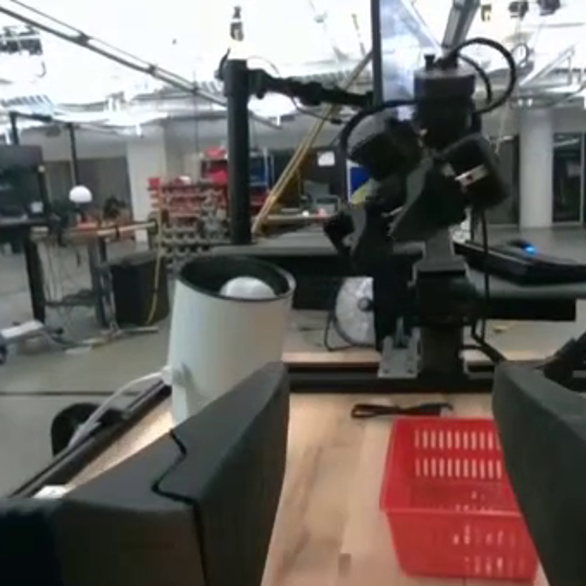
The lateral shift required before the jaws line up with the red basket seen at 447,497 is 3.0 inches right.
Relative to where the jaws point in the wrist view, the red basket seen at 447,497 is 10.4 inches down.
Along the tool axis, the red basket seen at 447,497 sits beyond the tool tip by 11.0 inches.
